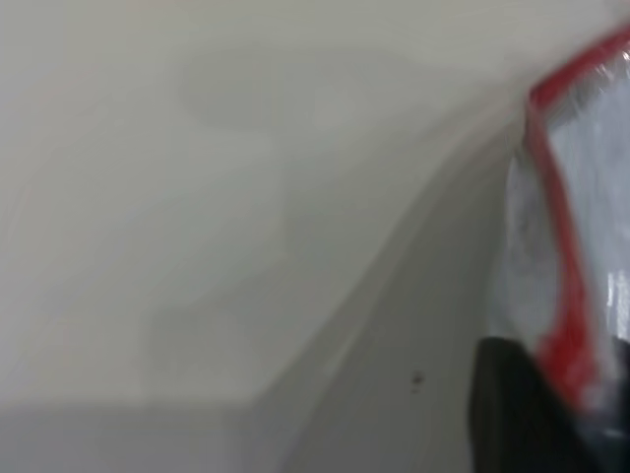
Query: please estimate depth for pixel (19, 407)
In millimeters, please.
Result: 172 mm
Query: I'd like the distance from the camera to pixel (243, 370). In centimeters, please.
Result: 19.1 cm
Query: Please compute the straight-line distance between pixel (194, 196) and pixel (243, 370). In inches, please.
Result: 2.4 in
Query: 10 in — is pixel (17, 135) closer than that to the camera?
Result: yes
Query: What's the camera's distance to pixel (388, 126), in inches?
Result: 9.4 in
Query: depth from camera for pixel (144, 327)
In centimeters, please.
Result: 18.8 cm
